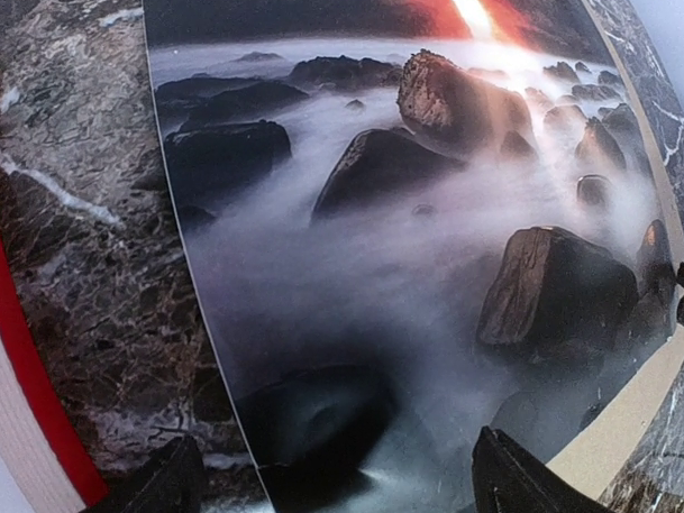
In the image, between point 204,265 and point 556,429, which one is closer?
point 204,265

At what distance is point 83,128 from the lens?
0.305 ft

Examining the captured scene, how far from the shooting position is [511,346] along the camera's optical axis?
0.14m

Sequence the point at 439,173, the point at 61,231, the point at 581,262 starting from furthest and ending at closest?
the point at 581,262 → the point at 439,173 → the point at 61,231

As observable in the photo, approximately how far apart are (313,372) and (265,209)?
4.8 centimetres

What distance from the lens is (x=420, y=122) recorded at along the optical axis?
0.433 ft

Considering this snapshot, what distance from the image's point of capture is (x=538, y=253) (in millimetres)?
149

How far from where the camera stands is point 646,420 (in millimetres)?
182

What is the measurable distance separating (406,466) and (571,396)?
0.09 m

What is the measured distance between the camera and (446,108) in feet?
0.45

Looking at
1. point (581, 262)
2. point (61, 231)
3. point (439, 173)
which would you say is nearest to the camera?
point (61, 231)

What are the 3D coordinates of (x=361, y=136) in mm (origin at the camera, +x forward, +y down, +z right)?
(121, -39, 6)

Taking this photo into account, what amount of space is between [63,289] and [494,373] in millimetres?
146

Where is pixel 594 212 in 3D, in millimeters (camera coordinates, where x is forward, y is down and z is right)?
(170, -22, 132)

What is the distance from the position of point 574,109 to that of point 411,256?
0.475 feet

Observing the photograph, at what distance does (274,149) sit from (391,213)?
0.04 metres

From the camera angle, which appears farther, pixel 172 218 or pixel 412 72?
pixel 412 72

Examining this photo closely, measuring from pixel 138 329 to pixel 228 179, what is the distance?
4.9 cm

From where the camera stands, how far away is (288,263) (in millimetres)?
107

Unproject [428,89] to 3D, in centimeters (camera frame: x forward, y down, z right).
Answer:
(13.6, -6.4, 3.3)

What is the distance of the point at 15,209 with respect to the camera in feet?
0.27

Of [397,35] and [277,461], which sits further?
[397,35]

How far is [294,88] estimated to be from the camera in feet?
0.38
